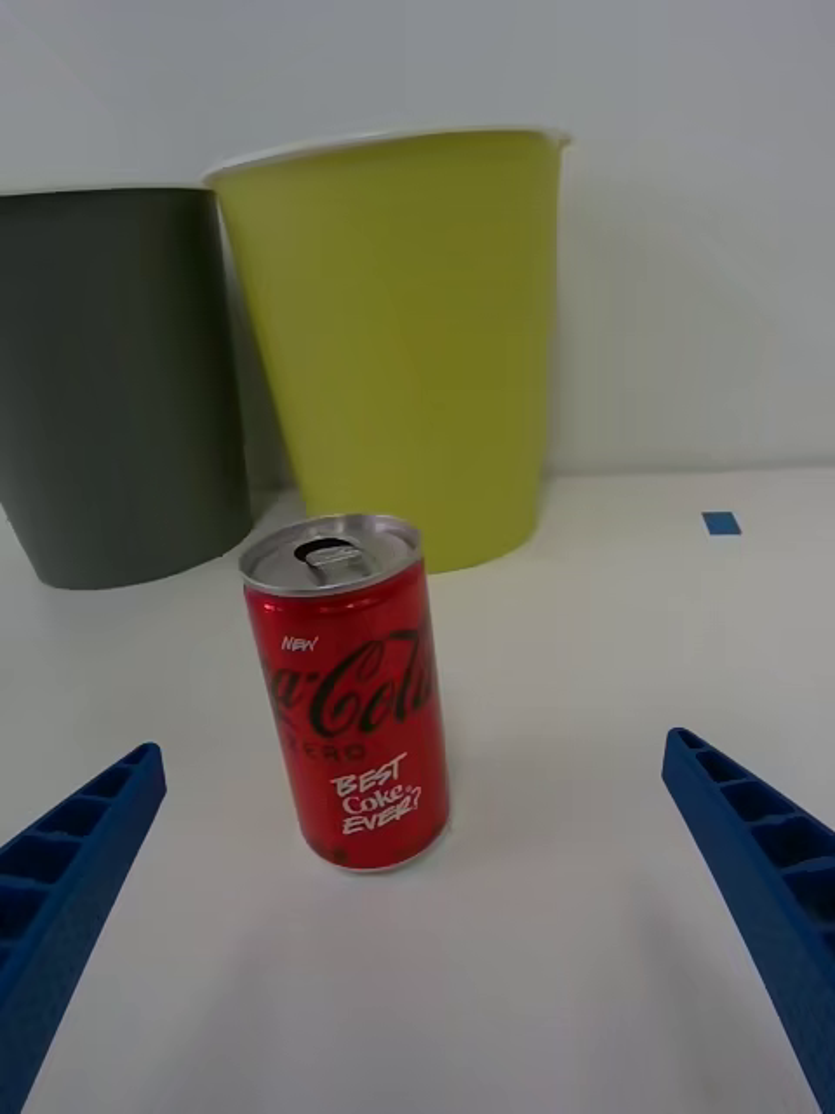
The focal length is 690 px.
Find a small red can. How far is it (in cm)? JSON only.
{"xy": [348, 688], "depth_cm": 18.2}
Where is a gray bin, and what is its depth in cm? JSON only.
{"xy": [115, 383], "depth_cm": 39.0}
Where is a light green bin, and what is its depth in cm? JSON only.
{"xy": [407, 329], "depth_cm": 34.3}
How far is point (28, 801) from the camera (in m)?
0.259
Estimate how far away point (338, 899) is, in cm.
20.7
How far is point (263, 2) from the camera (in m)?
0.448
